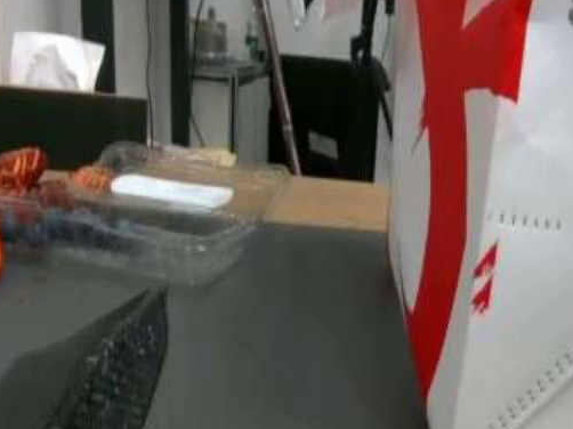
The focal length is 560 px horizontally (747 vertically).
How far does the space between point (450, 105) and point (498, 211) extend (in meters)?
0.053

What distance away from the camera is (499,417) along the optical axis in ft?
0.702

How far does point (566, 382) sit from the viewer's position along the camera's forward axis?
0.687 ft

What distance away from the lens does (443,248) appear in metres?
0.243

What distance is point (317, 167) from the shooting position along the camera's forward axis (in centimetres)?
267.5

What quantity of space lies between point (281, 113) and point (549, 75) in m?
2.466

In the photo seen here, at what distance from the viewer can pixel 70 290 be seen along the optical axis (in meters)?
0.420

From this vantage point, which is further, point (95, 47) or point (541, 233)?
point (95, 47)

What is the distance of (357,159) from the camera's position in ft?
8.204

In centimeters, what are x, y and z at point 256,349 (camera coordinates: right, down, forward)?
(-1.9, 6.6, 35.3)

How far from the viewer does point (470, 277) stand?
8.28 inches

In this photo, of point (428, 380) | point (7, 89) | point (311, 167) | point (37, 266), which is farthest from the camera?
point (311, 167)

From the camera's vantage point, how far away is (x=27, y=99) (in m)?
0.757

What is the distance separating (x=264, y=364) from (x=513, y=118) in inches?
7.65

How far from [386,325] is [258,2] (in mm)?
2356

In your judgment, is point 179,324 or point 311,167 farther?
point 311,167

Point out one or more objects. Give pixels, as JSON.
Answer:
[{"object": "clear plastic tray", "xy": [144, 220]}]

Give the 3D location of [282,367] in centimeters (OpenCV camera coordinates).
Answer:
(-0.2, 7.0, 33.2)
